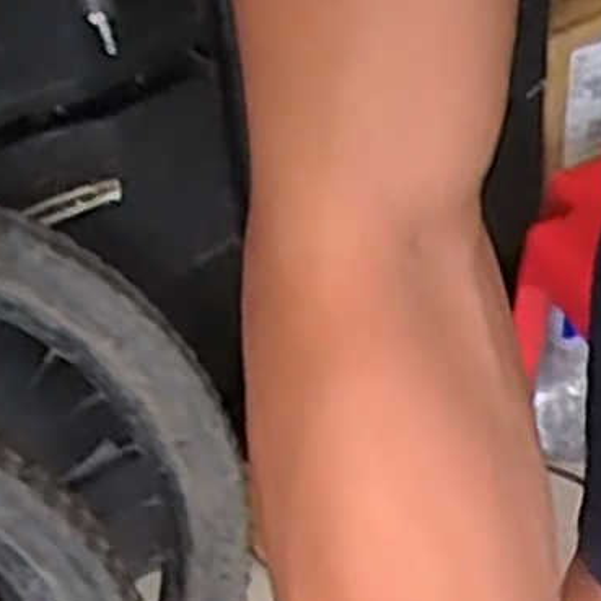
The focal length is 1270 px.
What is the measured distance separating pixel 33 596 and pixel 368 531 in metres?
0.58

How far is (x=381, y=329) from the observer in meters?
0.34

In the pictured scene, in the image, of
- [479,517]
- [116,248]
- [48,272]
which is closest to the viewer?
[479,517]

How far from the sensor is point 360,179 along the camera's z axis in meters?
0.33

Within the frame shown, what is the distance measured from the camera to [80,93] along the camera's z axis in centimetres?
95.7

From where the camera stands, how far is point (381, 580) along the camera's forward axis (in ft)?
1.06

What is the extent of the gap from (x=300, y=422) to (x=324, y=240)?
0.05 m

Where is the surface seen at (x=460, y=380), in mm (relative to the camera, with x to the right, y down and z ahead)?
(43, 22, 348)

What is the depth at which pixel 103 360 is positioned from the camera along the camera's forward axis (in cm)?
93.0

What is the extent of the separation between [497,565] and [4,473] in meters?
0.54

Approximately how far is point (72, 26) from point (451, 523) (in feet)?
2.21

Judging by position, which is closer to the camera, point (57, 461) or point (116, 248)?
point (116, 248)

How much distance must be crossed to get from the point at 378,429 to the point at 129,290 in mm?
606

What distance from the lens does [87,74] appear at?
953 mm

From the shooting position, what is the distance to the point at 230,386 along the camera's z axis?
1.07 metres

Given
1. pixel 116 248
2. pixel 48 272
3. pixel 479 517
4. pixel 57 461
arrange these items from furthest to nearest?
pixel 57 461
pixel 116 248
pixel 48 272
pixel 479 517

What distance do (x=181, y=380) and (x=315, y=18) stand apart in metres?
0.66

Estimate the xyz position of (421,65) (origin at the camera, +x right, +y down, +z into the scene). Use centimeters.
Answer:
(3.0, -5.9, 31.4)

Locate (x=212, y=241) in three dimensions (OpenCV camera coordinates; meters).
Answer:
(-0.073, -0.049, 1.046)

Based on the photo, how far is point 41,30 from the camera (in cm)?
88.2

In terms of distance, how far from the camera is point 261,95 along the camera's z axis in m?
0.34

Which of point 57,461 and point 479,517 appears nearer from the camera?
point 479,517
